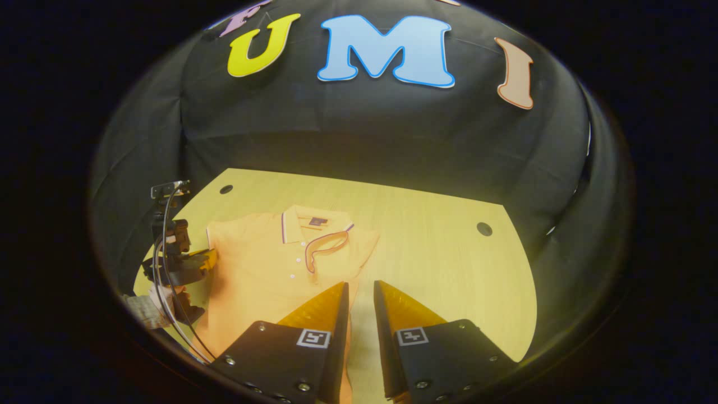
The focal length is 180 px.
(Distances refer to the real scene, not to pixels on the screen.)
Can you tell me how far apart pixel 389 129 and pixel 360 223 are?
0.297 m

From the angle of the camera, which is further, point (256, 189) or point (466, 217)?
point (256, 189)

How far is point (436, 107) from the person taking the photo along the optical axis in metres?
0.373

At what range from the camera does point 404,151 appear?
485mm

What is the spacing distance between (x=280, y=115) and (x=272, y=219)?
37.7 cm

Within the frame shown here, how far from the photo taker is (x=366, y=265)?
0.343 m

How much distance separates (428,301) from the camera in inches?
10.86

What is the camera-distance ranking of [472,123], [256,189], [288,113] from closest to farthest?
[472,123]
[288,113]
[256,189]

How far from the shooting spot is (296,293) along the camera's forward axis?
0.885 ft

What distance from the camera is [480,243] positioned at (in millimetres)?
390

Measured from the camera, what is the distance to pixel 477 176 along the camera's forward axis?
47.9 cm

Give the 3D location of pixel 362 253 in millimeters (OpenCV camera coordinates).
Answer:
(4, 110, 356)

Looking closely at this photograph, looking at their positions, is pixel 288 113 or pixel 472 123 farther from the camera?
pixel 288 113

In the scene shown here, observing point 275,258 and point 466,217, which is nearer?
point 275,258

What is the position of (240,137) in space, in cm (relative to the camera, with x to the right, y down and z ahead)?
(-44.5, -29.1, 51.7)

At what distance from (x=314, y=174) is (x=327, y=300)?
21.59 inches

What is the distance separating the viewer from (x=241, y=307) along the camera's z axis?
0.218 meters

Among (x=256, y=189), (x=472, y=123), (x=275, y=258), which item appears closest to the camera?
(x=275, y=258)

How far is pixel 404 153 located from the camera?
0.489m

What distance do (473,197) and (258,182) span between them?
0.762 metres

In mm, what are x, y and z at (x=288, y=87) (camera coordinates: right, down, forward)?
(-223, -418, 405)

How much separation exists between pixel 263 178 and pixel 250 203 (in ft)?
0.521

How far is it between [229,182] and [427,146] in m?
0.714
